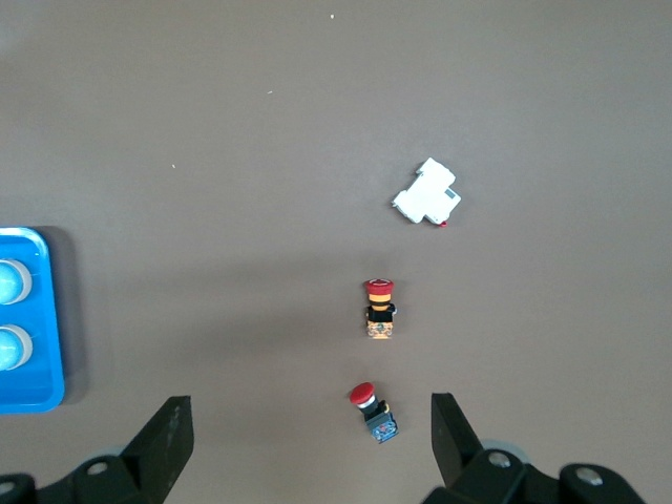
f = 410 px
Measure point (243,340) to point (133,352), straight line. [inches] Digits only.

6.4

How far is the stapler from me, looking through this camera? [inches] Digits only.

Stapler not found.

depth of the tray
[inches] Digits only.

23.4

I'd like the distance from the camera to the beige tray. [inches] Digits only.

Beige tray not visible.

